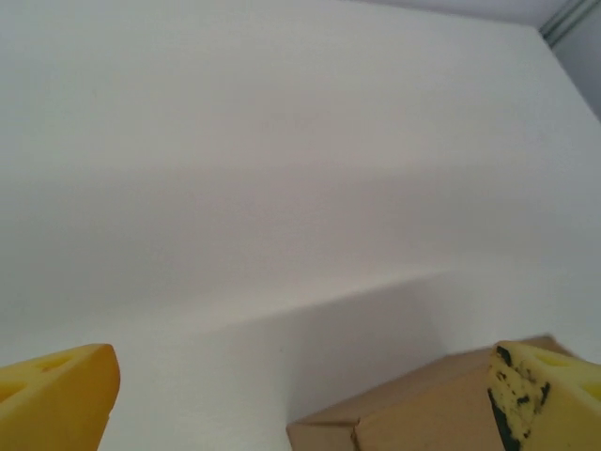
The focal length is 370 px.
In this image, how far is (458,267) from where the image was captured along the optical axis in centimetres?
36.1

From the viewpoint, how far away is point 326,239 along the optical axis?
326mm

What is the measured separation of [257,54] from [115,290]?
286mm

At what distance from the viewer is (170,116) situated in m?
0.33

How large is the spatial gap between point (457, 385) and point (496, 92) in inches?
18.69

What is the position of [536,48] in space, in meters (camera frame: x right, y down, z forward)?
(0.412, -0.305, 0.627)

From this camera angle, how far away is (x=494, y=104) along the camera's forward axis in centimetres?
50.8

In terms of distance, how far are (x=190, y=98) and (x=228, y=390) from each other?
0.26 meters

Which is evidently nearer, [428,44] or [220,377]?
[220,377]

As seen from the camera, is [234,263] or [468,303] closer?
[234,263]

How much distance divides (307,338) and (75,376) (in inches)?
8.59

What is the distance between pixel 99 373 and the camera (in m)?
0.09

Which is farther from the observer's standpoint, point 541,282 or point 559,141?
point 559,141

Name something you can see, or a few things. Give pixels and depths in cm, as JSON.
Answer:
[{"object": "box", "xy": [423, 417], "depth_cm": 18.1}]

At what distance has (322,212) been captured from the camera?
337mm

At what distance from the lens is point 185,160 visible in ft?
1.03

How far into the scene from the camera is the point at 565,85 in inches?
23.61

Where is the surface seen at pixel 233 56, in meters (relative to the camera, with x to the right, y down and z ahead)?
(-0.067, -0.178, 0.387)
